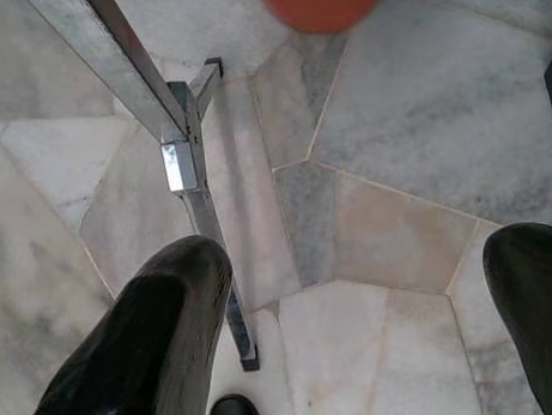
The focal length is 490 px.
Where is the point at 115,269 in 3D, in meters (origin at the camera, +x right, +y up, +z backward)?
(-0.219, -0.085, -0.662)

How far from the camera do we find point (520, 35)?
0.699 metres

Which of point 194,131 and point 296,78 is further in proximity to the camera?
point 296,78

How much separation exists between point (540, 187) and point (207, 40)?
51.0 centimetres

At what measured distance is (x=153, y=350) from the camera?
0.062 m

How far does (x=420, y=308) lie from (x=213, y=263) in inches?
23.88

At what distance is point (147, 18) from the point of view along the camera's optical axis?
0.710 m

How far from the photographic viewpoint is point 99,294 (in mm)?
658

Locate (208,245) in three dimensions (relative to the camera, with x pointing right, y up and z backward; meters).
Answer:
(-0.013, -0.008, -0.096)

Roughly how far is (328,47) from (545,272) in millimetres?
662

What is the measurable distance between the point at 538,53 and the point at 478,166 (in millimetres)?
187

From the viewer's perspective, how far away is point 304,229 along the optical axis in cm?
66.6

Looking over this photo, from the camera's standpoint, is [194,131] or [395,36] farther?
[395,36]

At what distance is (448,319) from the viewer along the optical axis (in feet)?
2.115

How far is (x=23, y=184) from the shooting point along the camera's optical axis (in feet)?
2.243

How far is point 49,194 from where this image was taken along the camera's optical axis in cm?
68.0

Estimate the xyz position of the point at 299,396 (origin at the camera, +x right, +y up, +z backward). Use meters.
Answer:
(0.032, -0.252, -0.634)

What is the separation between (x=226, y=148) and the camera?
2.236ft

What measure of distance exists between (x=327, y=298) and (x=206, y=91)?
316mm

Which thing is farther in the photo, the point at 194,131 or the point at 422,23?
the point at 422,23

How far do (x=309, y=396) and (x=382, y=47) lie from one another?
494mm
